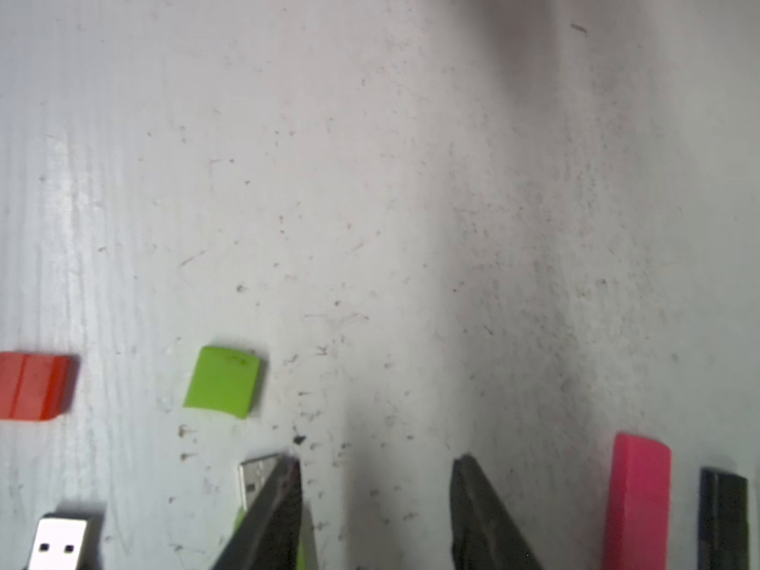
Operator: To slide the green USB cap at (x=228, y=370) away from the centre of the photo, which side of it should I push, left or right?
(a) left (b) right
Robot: b
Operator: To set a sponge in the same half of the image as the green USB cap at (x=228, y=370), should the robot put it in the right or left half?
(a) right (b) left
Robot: b
